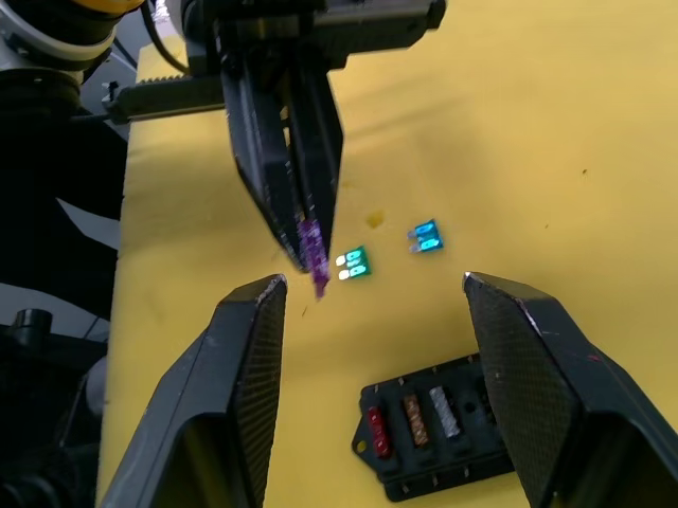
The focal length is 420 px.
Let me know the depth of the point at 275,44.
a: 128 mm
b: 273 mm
a

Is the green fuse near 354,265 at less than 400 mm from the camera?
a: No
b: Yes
b

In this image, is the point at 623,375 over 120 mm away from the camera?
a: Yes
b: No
b

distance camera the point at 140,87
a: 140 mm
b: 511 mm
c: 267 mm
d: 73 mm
a

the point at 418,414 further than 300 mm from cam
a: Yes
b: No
b

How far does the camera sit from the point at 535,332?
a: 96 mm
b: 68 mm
b

